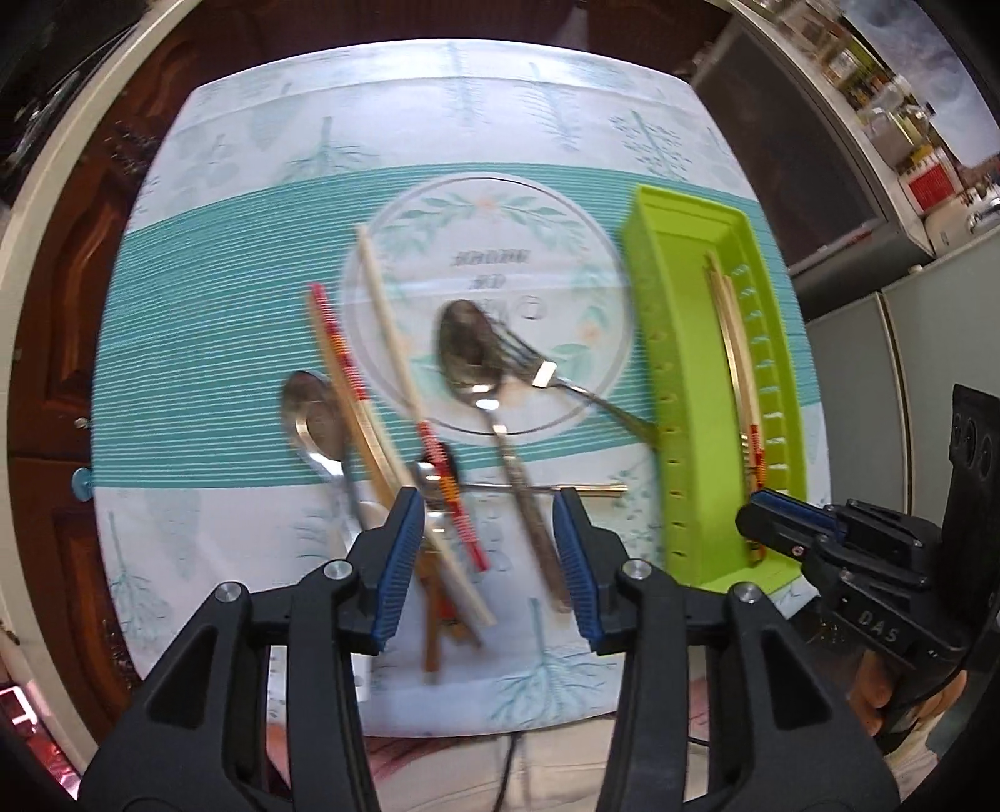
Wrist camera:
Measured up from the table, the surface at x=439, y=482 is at 1.5 centimetres.
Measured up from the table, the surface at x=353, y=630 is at 15.6 centimetres.
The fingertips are 9.6 centimetres off the table.
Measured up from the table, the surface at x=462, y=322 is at 2.5 centimetres.
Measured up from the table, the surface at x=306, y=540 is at 0.0 centimetres.
